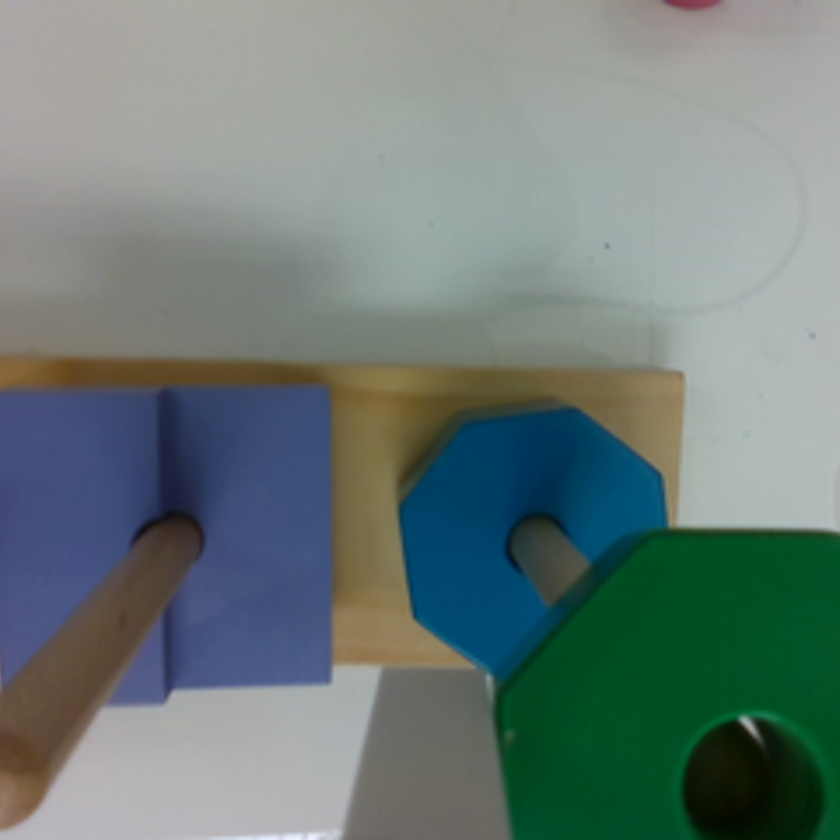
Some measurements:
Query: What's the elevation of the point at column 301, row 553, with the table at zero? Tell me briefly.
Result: Measured up from the table, the point at column 301, row 553 is at 4.9 centimetres.
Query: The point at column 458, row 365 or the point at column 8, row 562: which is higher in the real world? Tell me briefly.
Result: The one that's higher is the point at column 8, row 562.
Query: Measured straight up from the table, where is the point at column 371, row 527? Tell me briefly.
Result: Measured up from the table, the point at column 371, row 527 is at 1.7 centimetres.
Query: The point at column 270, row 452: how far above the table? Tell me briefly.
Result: The point at column 270, row 452 is 4.9 centimetres above the table.
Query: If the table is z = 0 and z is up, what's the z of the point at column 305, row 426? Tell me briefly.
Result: Measured up from the table, the point at column 305, row 426 is at 4.8 centimetres.
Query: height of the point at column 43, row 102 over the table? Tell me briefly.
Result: Relative to the table, the height of the point at column 43, row 102 is 0.0 centimetres.
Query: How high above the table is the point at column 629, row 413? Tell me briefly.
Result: Relative to the table, the height of the point at column 629, row 413 is 1.5 centimetres.
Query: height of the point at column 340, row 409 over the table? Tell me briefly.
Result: The point at column 340, row 409 is 1.7 centimetres above the table.
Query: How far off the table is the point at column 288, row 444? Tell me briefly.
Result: The point at column 288, row 444 is 4.8 centimetres above the table.
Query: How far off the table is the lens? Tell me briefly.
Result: The lens's height over the table is 31.9 centimetres.
